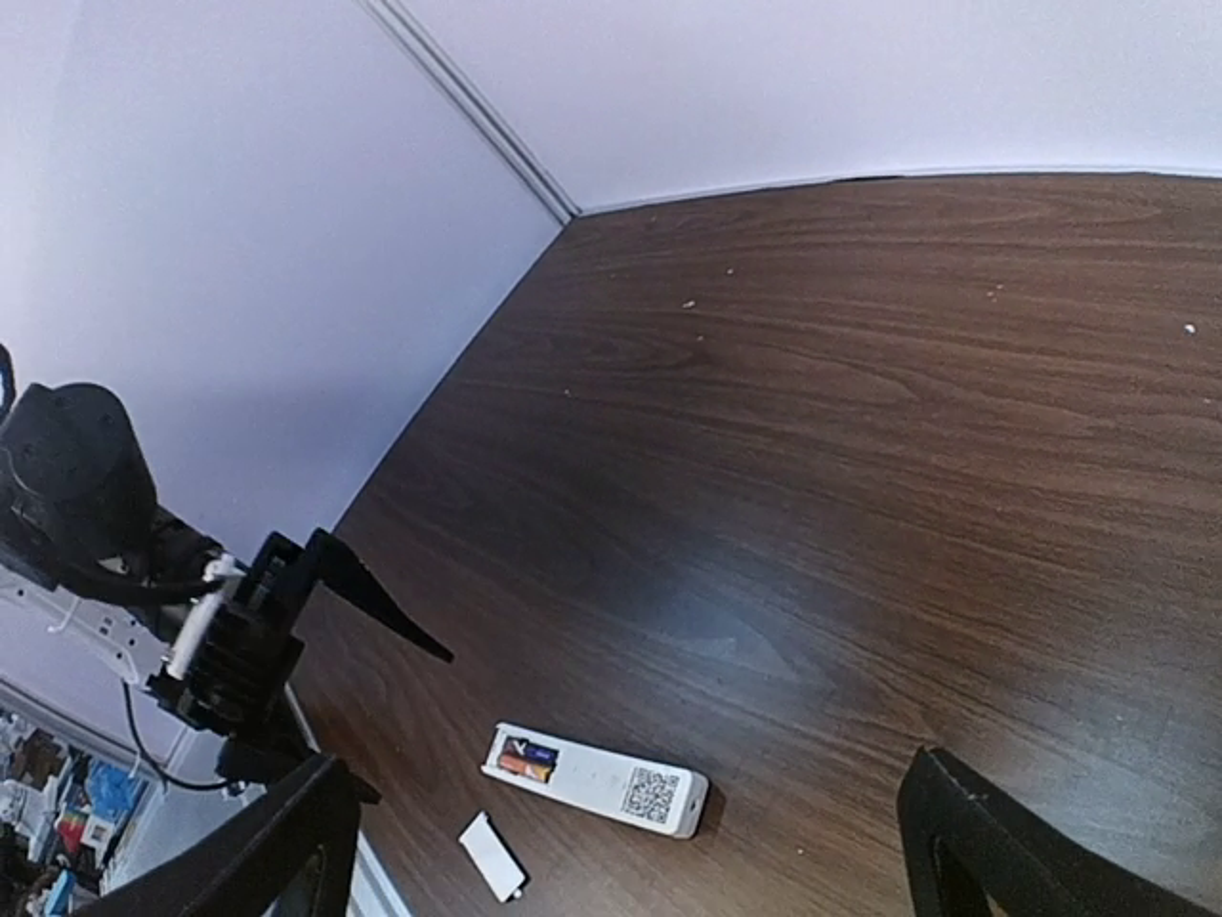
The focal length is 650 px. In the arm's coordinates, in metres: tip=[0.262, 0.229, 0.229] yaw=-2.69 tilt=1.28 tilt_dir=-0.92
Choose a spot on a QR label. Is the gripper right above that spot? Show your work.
QR label: pixel (652, 791)
Where the gripper would land: (912, 881)
Offset right in the image ≈ -0.116 m
Offset up in the image ≈ 0.067 m
Image right, in the arm's axes = (cos(yaw), sin(yaw)) = (cos(-2.69), sin(-2.69)) = (-0.900, -0.436)
Image up, in the arm's axes = (-sin(yaw), cos(yaw)) = (0.436, -0.900)
Move = offset right × image right + offset up × image up = -0.116 × (-0.900, -0.436) + 0.067 × (0.436, -0.900) = (0.134, -0.010) m
Goal = tip + move = (0.262, 0.229) + (0.134, -0.010) = (0.396, 0.219) m
Distance to move = √(0.134² + (-0.010)²) = 0.134 m
Lined up (within 0.02 m)? 0.134 ≥ 0.02, so no
